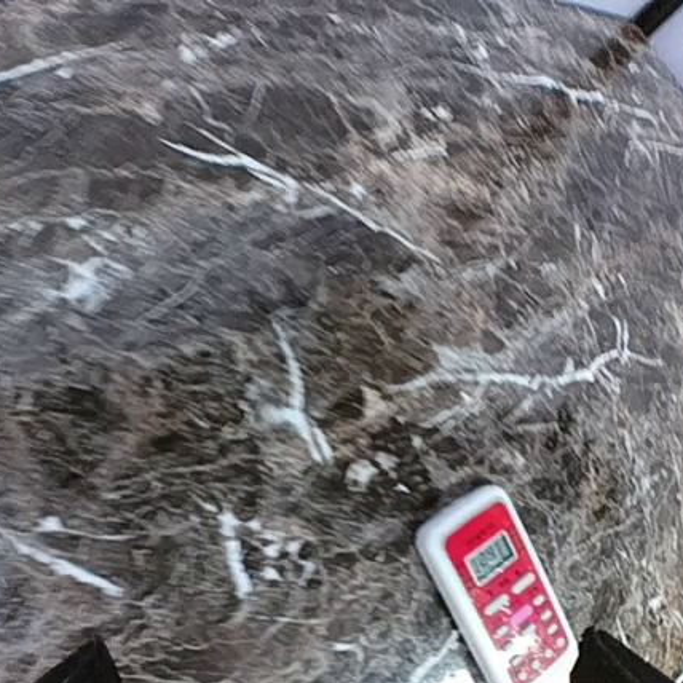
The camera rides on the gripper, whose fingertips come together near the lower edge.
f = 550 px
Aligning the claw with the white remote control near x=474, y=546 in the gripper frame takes 6.3 cm to the right and 8.5 cm down.
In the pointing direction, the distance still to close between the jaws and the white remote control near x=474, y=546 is 13.4 cm.
